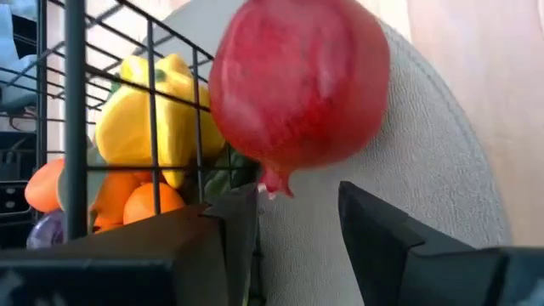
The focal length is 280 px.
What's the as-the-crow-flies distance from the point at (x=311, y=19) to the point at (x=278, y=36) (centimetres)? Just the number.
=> 1.1
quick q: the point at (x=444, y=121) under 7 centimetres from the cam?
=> No
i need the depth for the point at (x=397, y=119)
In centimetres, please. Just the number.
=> 12.9
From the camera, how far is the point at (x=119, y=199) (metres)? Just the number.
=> 0.163
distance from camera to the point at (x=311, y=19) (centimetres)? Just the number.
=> 8.6
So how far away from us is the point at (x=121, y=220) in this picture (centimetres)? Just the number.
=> 16.4
